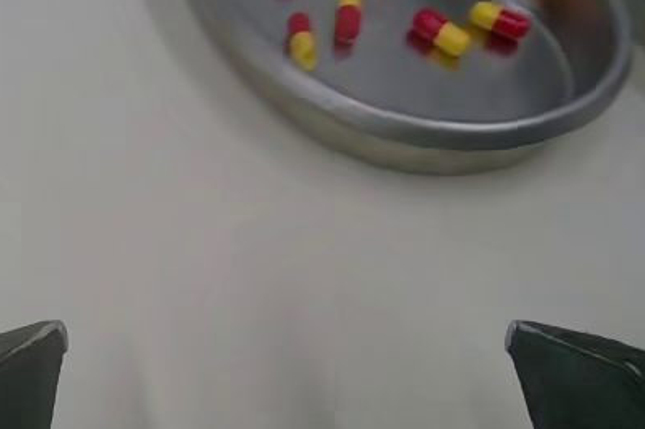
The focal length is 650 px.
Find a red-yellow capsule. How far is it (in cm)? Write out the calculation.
Pixel: (508, 23)
Opposite edges: (472, 9), (528, 31)
Apparent size = √((528 - 472)² + (31 - 9)²) = 60 px
Actual size ≈ 1.8 cm
Depth = focal length · actual size / apparent size = 650 · 1.8 / 60 = 19.5 cm
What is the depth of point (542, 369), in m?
0.09
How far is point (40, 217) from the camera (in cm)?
15.6
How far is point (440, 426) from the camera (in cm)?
13.9
